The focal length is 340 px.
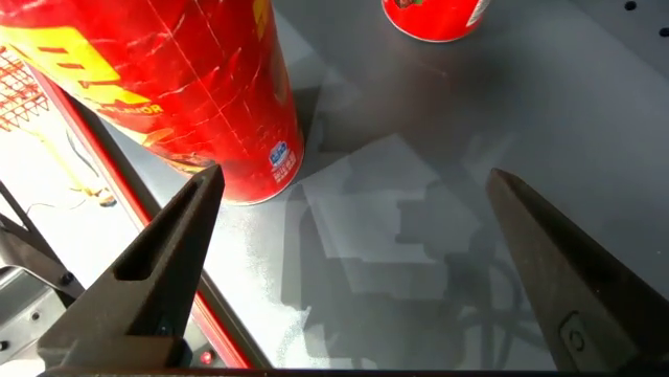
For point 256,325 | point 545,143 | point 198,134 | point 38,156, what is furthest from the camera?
point 38,156

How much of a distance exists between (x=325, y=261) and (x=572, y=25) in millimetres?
252

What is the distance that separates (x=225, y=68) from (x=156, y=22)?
2.4 cm

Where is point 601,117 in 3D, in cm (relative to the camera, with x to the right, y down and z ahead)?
(18.5, -4.8, 23.3)

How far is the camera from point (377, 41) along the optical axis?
242 millimetres

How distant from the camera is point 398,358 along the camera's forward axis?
18.2 centimetres

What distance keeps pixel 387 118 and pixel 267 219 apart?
101mm

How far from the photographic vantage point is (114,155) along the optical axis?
0.699 ft

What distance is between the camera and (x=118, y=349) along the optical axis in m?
0.060

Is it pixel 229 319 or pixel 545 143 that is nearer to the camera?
pixel 229 319

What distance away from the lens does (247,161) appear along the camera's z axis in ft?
0.476

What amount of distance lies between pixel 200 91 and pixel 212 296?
0.132 metres

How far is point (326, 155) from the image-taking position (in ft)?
0.709

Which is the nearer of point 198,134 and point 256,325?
point 198,134

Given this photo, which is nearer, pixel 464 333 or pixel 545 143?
pixel 464 333

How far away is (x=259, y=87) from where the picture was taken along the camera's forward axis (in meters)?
0.114

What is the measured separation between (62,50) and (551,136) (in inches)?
10.08

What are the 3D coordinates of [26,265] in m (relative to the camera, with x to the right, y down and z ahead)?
(-0.268, 0.069, 0.297)

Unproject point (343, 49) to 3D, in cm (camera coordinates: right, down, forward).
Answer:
(0.7, -9.6, 23.9)

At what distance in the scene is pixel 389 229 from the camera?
20.4cm

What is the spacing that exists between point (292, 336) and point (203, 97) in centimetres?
13.8

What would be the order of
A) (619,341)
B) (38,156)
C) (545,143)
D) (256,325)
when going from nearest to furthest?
(619,341)
(256,325)
(545,143)
(38,156)

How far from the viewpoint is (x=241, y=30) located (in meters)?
0.090
